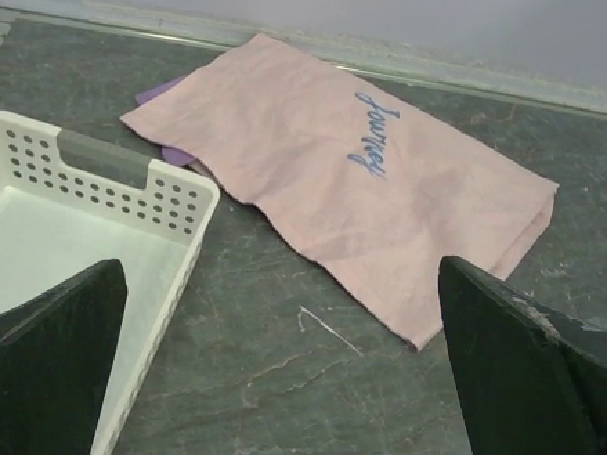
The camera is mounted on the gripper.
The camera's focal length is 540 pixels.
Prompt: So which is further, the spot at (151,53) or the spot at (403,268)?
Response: That's the spot at (151,53).

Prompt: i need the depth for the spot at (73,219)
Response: Depth: 480 mm.

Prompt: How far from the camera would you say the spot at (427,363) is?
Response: Somewhere near 480 mm.

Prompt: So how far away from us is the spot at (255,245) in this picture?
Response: Close to 512 mm.

